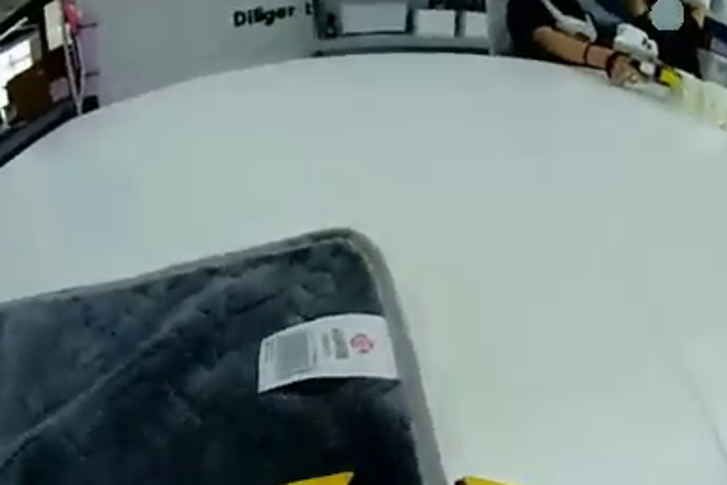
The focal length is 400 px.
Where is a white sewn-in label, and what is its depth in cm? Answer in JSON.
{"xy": [324, 352], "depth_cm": 14.0}
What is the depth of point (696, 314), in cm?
18.0
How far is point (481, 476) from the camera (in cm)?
12.7
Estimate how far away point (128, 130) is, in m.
0.53
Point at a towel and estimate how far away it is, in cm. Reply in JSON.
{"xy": [132, 393], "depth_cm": 12.7}
